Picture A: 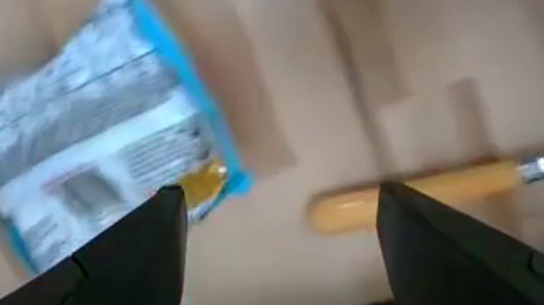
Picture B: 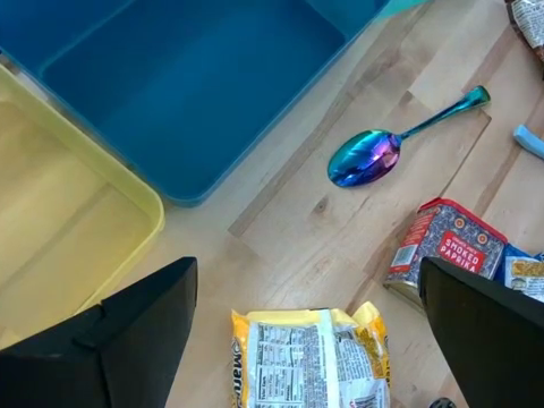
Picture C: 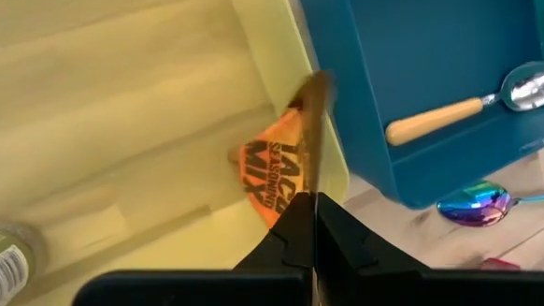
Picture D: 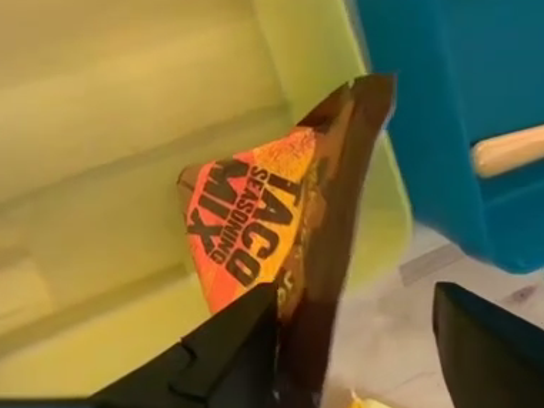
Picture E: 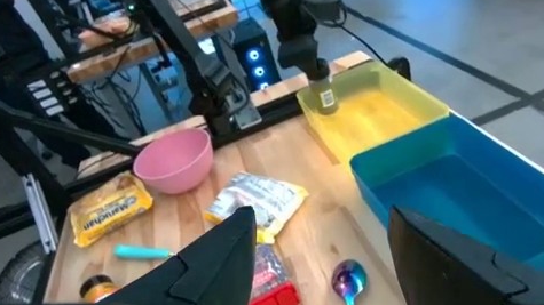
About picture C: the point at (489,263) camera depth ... 28 centimeters
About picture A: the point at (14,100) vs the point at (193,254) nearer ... the point at (14,100)
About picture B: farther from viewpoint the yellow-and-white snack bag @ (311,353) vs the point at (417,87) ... the point at (417,87)
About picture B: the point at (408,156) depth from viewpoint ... 34 centimeters
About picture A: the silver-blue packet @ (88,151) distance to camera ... 23 centimeters
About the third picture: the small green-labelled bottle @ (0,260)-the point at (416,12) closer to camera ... the small green-labelled bottle @ (0,260)
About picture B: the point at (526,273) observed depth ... 30 centimeters
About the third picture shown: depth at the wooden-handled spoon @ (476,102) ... 25 centimeters
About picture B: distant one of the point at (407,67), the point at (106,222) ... the point at (407,67)
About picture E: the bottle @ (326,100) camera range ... 73 centimeters
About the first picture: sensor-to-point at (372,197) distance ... 26 centimeters
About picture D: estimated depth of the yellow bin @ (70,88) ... 19 centimeters
